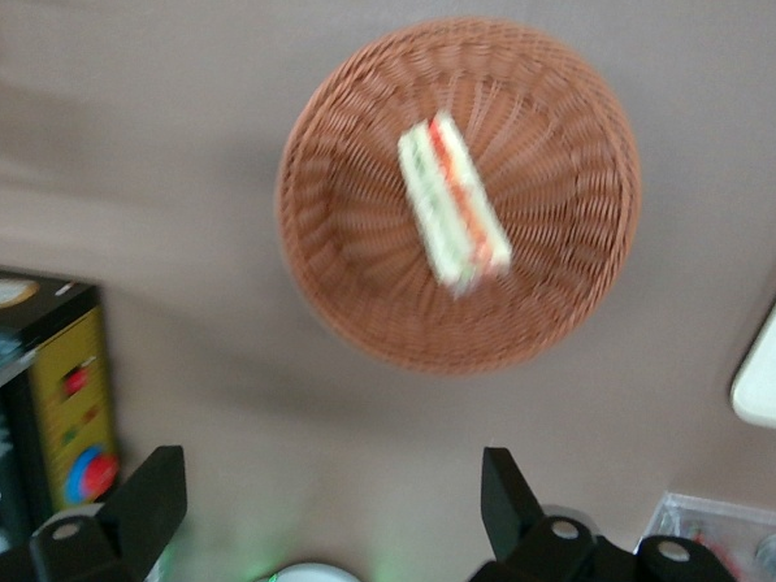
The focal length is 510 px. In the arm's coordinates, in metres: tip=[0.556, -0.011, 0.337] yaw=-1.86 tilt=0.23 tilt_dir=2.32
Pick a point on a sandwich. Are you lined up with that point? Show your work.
Sandwich: at (454, 204)
Going straight down, the gripper lands at: (402, 222)
Offset right in the image: about 0.044 m
Offset up in the image: about 0.034 m
Image right, in the arm's axes = (cos(yaw), sin(yaw)) = (cos(-1.86), sin(-1.86)) = (-0.285, -0.958)
Image up, in the arm's axes = (-sin(yaw), cos(yaw)) = (0.958, -0.285)
Move = offset right * image right + offset up * image up = 0.044 * (-0.285, -0.958) + 0.034 * (0.958, -0.285) = (0.020, -0.052) m
Target = tip + move = (0.556, -0.011) + (0.020, -0.052) = (0.576, -0.063) m
Distance to move = sqrt(0.020^2 + (-0.052)^2) = 0.056 m
Lined up (within 0.02 m)? 0.056 >= 0.02, so no
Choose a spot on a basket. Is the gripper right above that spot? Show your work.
Basket: at (333, 286)
Going straight down, the gripper lands at: (402, 222)
Offset right in the image: about -0.062 m
Offset up in the image: about -0.055 m
Image right, in the arm's axes = (cos(yaw), sin(yaw)) = (cos(-1.86), sin(-1.86)) = (-0.285, -0.958)
Image up, in the arm's axes = (-sin(yaw), cos(yaw)) = (0.958, -0.285)
Move = offset right * image right + offset up * image up = -0.062 * (-0.285, -0.958) + (-0.055) * (0.958, -0.285) = (-0.035, 0.075) m
Target = tip + move = (0.556, -0.011) + (-0.035, 0.075) = (0.521, 0.064) m
Distance to move = sqrt((-0.035)^2 + 0.075^2) = 0.083 m
Lined up (within 0.02 m)? 0.083 >= 0.02, so no
